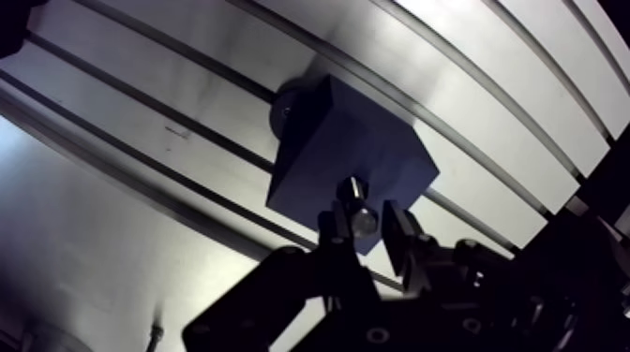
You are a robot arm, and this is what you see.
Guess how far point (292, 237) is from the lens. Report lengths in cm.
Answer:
Point (292, 237) sits about 31.8 centimetres away.
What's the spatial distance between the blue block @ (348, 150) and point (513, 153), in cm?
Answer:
About 16.8 centimetres.
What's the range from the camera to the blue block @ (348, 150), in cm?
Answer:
Around 19.2 centimetres.
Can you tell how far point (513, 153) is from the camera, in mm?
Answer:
Roughly 263 millimetres.
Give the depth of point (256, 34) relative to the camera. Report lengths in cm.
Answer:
Depth: 22.8 centimetres.
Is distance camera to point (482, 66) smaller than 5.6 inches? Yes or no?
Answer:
No.
